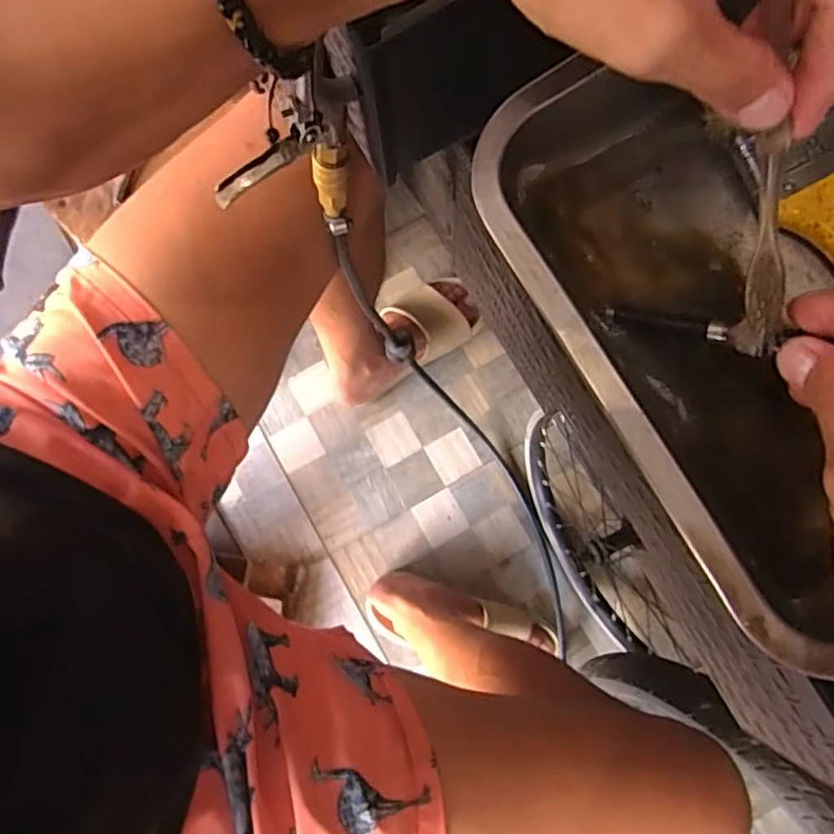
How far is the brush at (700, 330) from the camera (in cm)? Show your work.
Edges: (603, 310), (777, 346)
Real size across the line of sight ~ 7.3 cm
Apparent size = sqrt((777 - 603)**2 + (346 - 310)**2) = 178 px
Focal length ~ 650 px
Distance = focal length * real size / apparent size = 650 * 7.3 / 178 = 26.7 cm
